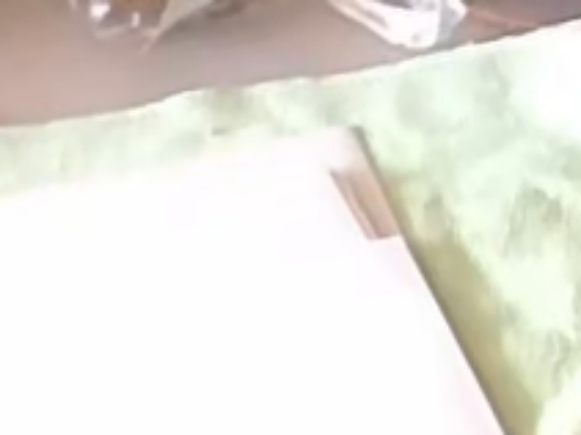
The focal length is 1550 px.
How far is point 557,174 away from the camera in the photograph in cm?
48.4

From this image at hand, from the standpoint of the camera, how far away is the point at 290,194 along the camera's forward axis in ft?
1.58

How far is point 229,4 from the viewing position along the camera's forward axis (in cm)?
54.5

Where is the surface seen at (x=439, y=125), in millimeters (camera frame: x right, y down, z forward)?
(48, -30, 505)

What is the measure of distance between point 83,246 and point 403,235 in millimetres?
98

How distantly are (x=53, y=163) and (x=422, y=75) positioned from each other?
127 millimetres

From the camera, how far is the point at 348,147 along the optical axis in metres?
0.50

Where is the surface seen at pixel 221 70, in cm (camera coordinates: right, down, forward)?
(-2.4, -5.2, 54.6)

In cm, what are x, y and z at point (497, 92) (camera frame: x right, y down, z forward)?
(6.8, -4.1, 51.3)

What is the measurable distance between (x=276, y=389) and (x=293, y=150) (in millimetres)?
94

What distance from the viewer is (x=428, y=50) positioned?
0.54m

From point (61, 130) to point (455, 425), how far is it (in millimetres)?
178

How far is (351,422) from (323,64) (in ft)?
0.53

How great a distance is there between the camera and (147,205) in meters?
0.49

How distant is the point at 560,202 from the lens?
18.76 inches

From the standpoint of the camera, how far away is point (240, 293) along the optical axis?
0.46 metres

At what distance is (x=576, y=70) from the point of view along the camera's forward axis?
51.5 centimetres
